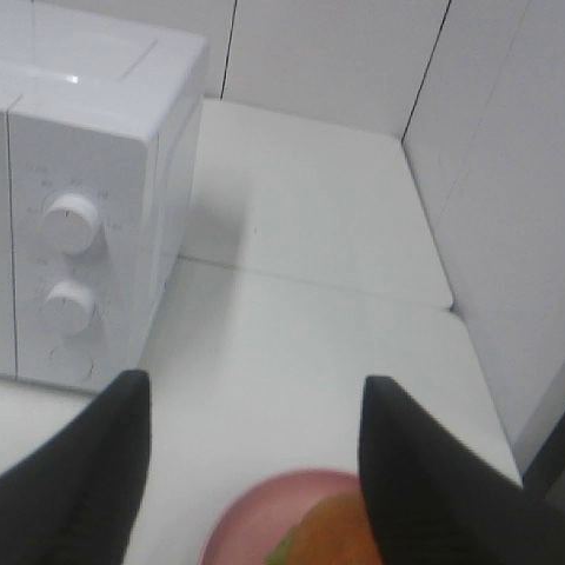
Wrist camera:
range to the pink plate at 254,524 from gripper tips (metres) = 0.339
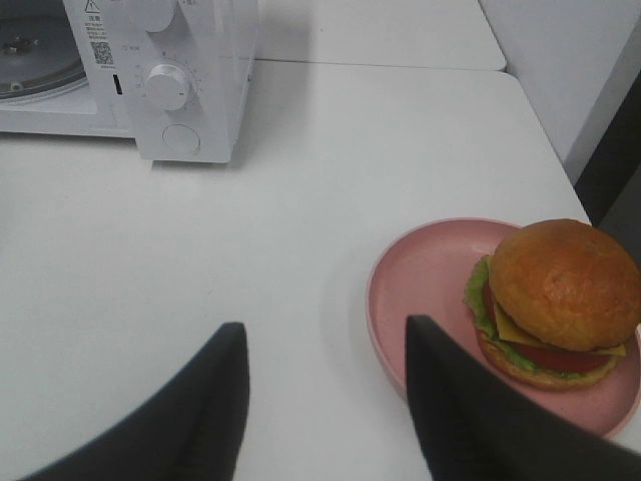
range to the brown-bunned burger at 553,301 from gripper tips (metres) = 0.250
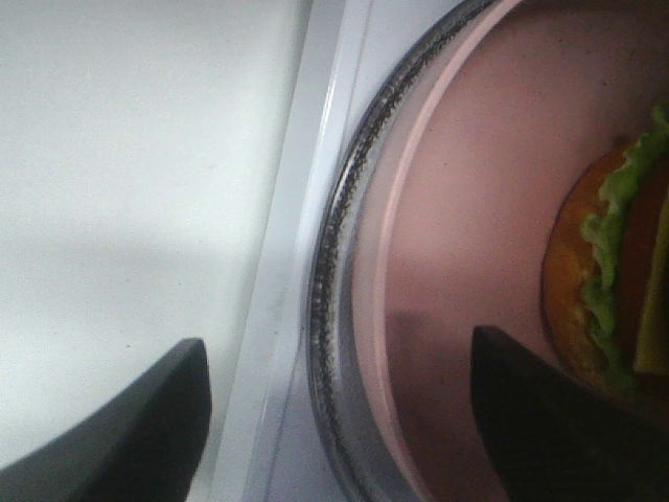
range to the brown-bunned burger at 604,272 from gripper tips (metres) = 0.095
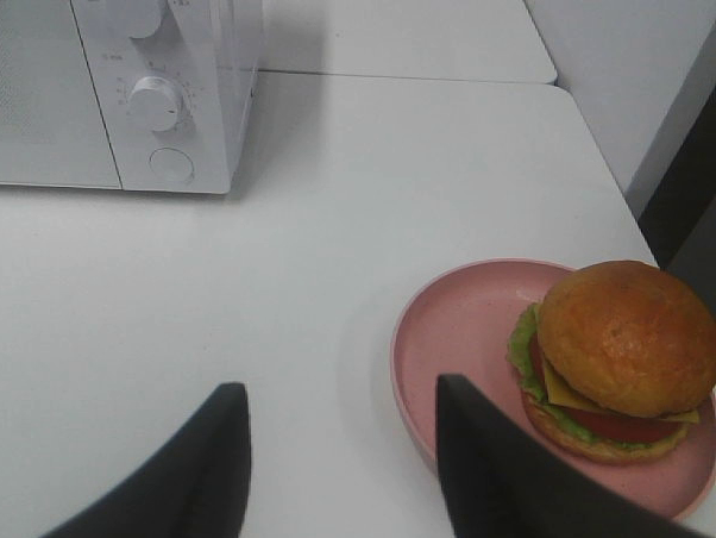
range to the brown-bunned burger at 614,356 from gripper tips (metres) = 0.251
